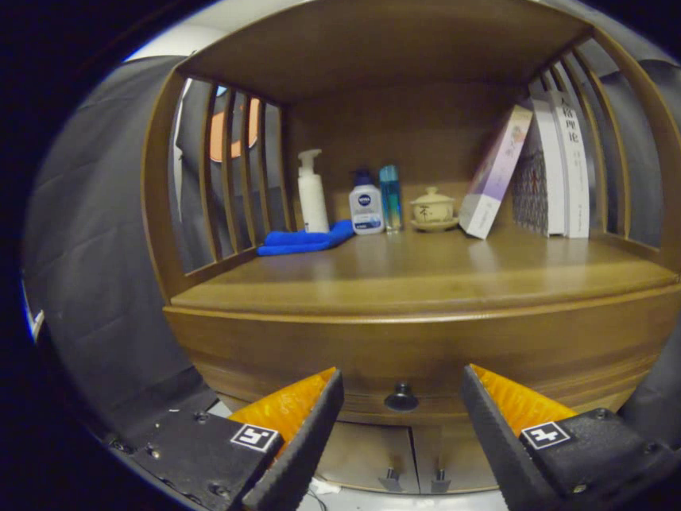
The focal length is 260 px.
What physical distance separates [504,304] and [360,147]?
45.6 centimetres

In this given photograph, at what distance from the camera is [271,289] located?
0.243 metres

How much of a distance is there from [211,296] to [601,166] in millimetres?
512

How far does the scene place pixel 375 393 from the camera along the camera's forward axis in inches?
6.93

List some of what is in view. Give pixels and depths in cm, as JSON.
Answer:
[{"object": "lidded jar", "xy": [433, 209], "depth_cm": 39.0}, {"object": "blue cloth", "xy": [305, 241], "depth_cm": 40.5}, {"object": "pump bottle", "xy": [312, 194], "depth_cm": 46.1}, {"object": "countertop", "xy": [426, 277], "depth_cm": 20.3}]

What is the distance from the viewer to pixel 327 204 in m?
0.538

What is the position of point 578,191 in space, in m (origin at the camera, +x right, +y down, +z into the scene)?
(0.317, -0.112, 0.227)

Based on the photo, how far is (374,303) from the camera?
0.172 metres

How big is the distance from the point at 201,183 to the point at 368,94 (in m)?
0.382

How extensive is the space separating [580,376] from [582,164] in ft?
1.051

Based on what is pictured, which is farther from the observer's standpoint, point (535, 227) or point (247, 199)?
point (247, 199)

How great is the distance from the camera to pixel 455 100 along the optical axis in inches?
15.13

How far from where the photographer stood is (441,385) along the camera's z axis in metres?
0.156

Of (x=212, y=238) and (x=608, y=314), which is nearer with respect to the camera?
(x=608, y=314)

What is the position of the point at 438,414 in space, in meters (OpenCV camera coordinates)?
(0.073, 0.155, 0.164)

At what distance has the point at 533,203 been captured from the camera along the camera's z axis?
30.8cm

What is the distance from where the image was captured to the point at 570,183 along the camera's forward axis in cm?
23.0
